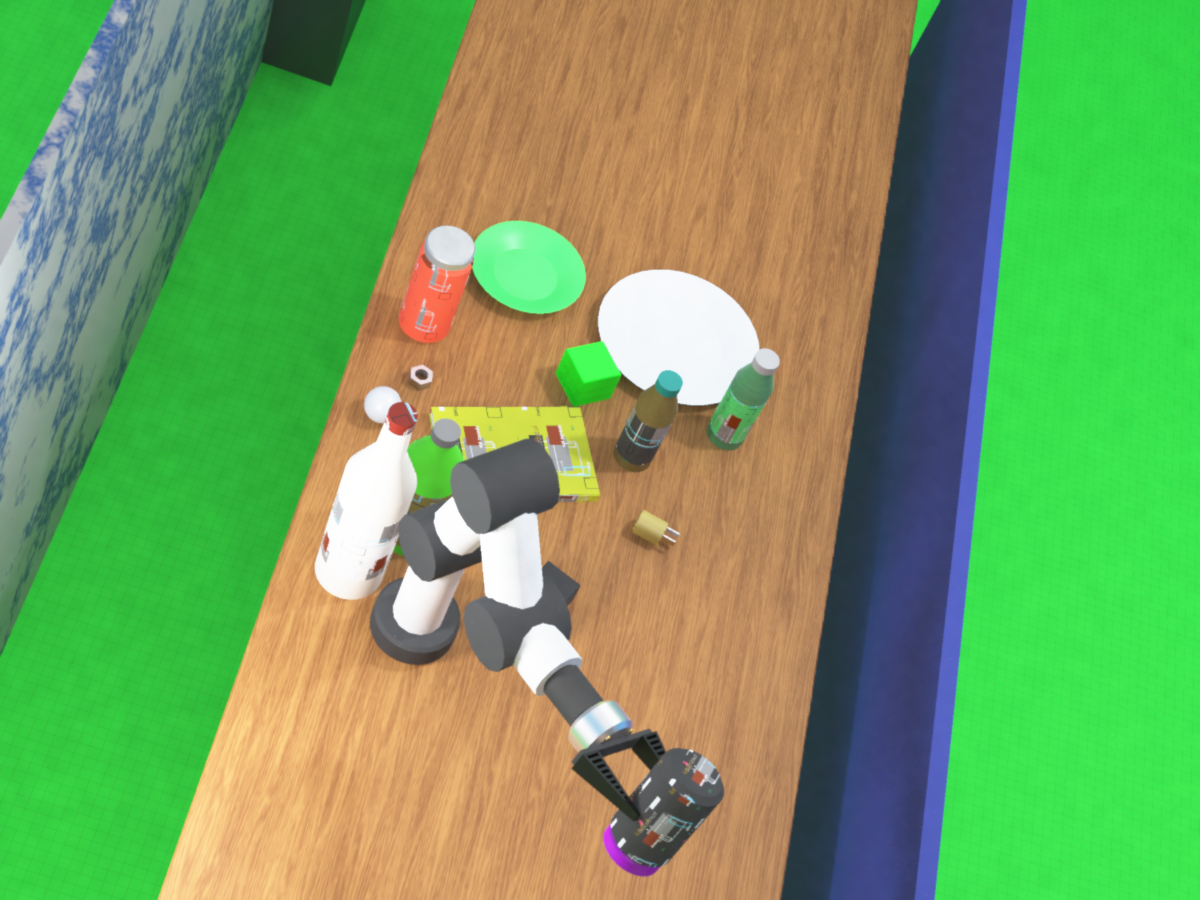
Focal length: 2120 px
Roughly how much farther back than the bottle seen at (x=369, y=510) is the plate seen at (x=528, y=267)?
a) 0.18 metres b) 0.48 metres c) 0.30 metres
-> b)
Which one is more in the foreground, the cube seen at (x=588, y=373) or the spot at (x=438, y=550)?
a) the spot at (x=438, y=550) b) the cube seen at (x=588, y=373)
-> a)
Straight-line distance, the cube seen at (x=588, y=373) to the jar seen at (x=437, y=284)?
a) 0.36 metres b) 0.21 metres
-> b)
distance the plate seen at (x=528, y=267) and the bottle seen at (x=369, y=510)
a) 0.58 metres b) 0.27 metres
-> a)
Distance of the spot at (x=547, y=66) relative to the spot at (x=846, y=31)?
a) 0.49 metres b) 0.99 metres
-> a)
